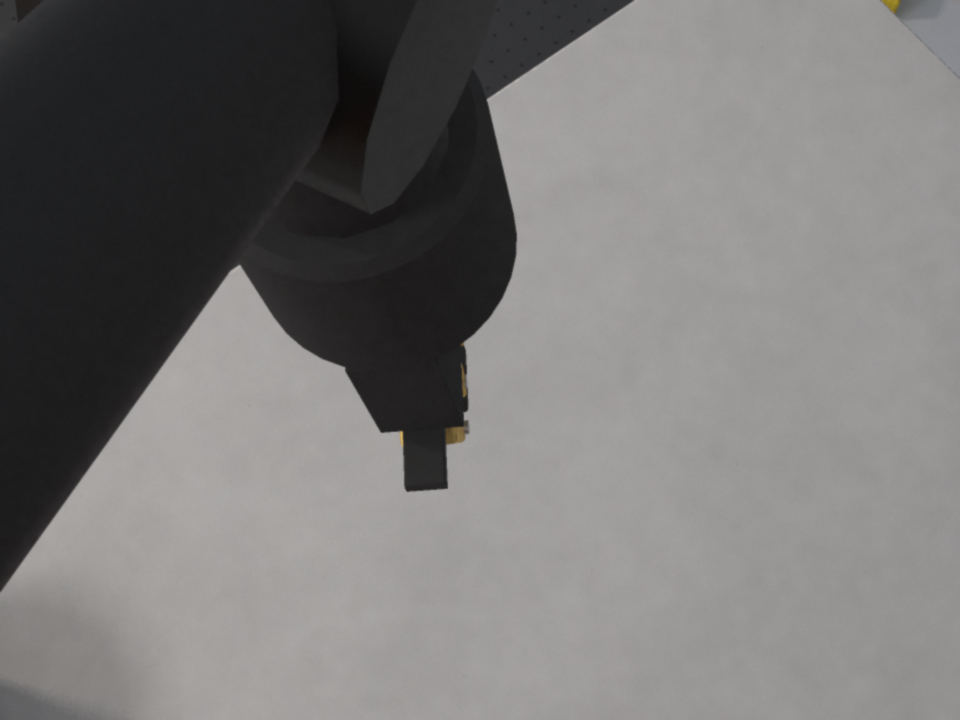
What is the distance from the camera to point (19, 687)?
75.2 centimetres

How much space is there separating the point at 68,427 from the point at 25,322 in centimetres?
1.5

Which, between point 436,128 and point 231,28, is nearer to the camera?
point 231,28

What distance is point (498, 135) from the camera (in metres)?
0.864

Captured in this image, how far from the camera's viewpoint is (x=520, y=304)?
32.67 inches

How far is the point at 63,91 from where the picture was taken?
0.260m

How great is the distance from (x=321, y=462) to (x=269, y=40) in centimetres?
51.1

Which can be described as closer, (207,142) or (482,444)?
(207,142)

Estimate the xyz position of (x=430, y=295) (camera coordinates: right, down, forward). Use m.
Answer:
(-0.012, -0.016, 0.432)

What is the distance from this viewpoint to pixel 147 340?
0.255 m

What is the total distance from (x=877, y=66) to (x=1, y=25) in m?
1.233

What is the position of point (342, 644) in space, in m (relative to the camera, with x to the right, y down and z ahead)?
(-0.059, 0.121, 0.765)

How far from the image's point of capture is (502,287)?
1.542 ft

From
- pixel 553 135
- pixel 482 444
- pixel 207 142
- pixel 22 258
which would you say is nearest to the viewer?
pixel 22 258

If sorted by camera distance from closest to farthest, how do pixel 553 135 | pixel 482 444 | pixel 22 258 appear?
pixel 22 258
pixel 482 444
pixel 553 135

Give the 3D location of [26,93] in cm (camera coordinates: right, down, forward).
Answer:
(-6.5, -3.8, 25.7)

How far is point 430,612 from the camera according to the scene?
30.38 inches

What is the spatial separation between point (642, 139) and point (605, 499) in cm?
18.5

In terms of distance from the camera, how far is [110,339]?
0.243m

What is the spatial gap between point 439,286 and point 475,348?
390 mm

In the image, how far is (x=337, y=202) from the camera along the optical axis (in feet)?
1.286

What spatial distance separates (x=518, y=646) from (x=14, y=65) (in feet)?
1.759
